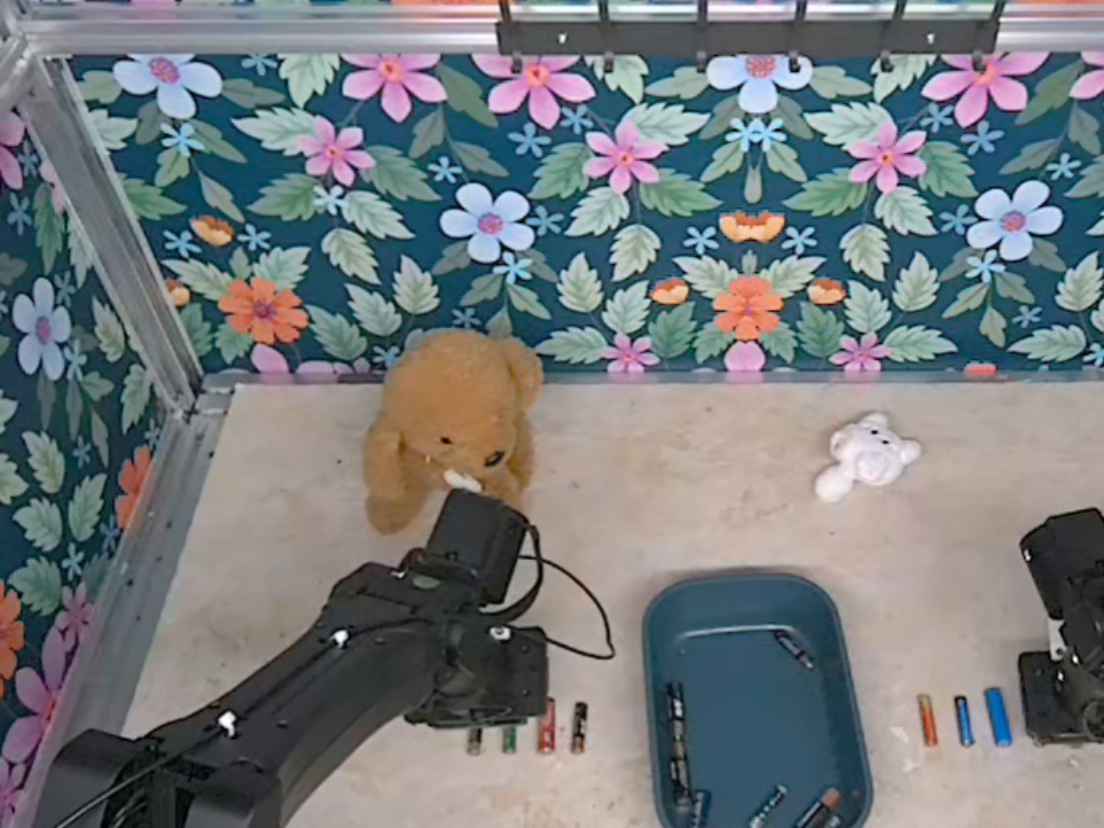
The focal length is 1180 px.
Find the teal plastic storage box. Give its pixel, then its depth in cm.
(759, 724), 97.5 cm
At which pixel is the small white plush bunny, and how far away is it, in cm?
(865, 450), 113.1 cm
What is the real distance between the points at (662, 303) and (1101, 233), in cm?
43.3
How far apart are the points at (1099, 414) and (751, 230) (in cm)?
41.8
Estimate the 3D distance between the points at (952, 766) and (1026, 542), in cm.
21.3
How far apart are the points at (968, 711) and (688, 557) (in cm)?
28.9
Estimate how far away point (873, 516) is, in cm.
111.7
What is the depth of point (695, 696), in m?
0.99
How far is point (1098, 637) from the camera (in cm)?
73.6
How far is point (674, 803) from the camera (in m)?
0.93
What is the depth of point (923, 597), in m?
1.07
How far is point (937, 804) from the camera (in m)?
0.94
